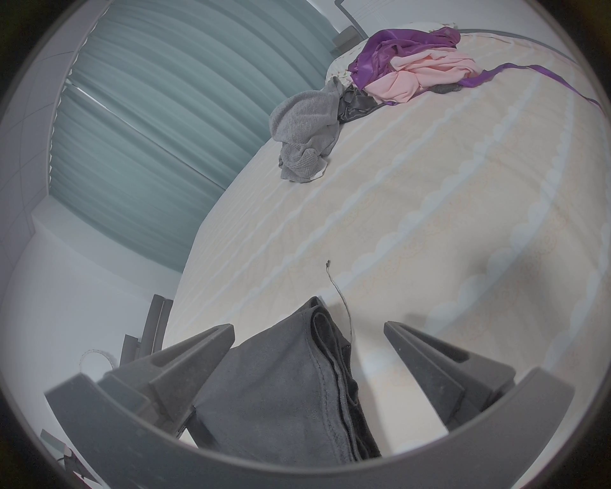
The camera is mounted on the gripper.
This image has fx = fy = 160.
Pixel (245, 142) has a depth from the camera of 1231 mm.
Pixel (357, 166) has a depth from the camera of 219 mm.
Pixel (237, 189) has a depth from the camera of 789 mm.
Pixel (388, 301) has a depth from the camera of 119 mm.
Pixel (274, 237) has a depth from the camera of 282 mm.
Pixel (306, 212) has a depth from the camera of 251 mm.
